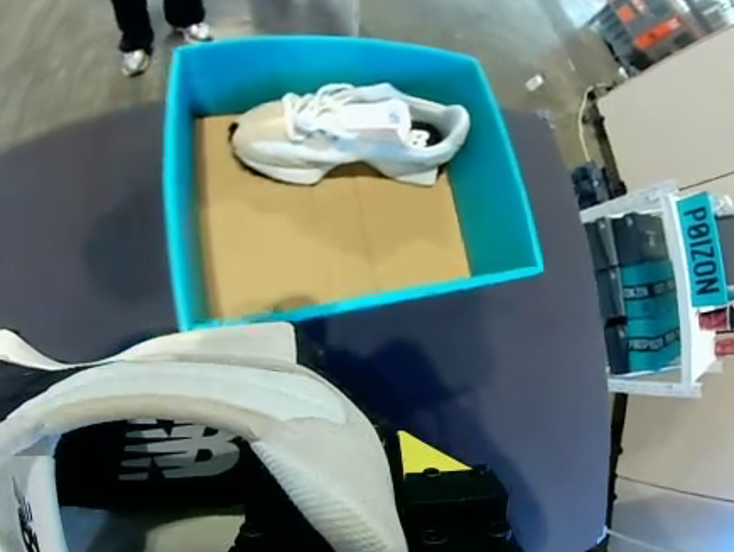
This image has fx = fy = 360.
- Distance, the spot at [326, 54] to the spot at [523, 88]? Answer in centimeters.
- About 196.7 cm.
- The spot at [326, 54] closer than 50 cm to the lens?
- Yes.
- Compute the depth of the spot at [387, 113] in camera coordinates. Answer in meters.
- I'd estimate 0.380 m.
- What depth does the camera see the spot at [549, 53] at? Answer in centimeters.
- About 201.0 cm from the camera.
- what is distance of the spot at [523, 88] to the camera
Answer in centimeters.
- Approximately 179.9 cm.
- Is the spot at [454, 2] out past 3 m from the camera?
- No.
